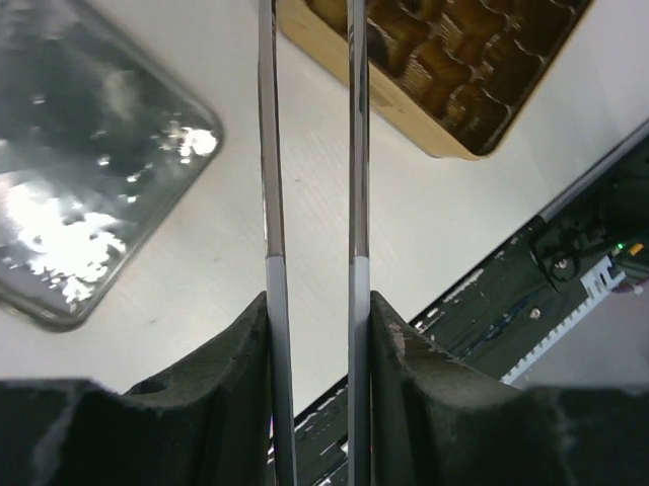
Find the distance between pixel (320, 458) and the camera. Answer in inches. Around 15.3 in.
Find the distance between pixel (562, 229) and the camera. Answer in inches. Around 16.2 in.
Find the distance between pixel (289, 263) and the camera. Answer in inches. Around 13.6 in.
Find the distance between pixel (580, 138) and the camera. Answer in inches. Around 16.0 in.
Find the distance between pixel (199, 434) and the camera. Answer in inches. Around 2.1 in.
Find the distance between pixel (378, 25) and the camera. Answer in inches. Around 11.7 in.
